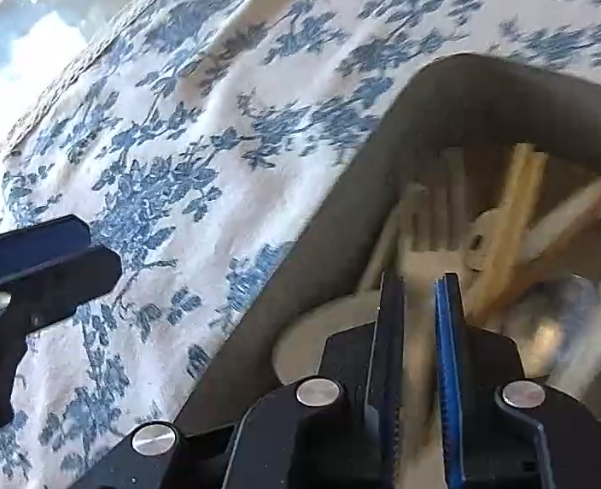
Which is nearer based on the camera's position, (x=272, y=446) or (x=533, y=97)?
(x=272, y=446)

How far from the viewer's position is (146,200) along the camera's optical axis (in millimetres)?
293

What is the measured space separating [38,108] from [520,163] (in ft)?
1.244

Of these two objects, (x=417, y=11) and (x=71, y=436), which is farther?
(x=417, y=11)

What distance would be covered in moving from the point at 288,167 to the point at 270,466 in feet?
0.681

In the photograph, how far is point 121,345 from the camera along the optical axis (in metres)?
0.248

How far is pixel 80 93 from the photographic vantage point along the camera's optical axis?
1.230 ft

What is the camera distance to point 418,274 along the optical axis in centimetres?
19.9

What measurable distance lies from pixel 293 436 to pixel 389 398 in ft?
0.064

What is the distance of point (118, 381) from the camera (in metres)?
0.241

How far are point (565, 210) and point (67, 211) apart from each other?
282 millimetres

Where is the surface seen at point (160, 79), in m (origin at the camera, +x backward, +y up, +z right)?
(-0.340, 0.108, -0.099)

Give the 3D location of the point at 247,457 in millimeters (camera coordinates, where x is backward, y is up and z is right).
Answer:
(-73, -31, -9)

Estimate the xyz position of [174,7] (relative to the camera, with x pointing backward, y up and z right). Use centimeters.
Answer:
(-39.1, 18.6, -11.1)

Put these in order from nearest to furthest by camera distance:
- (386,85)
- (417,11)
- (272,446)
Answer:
1. (272,446)
2. (386,85)
3. (417,11)

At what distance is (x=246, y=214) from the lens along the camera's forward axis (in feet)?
0.855

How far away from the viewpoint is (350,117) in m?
0.267

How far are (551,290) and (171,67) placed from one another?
28.9 centimetres

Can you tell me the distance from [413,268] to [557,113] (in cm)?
8.4

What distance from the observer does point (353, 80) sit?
0.918 ft

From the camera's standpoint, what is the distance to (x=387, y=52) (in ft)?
0.925

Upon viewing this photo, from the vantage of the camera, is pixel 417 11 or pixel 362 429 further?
pixel 417 11

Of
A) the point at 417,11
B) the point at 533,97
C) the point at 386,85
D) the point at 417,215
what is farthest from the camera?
the point at 417,11
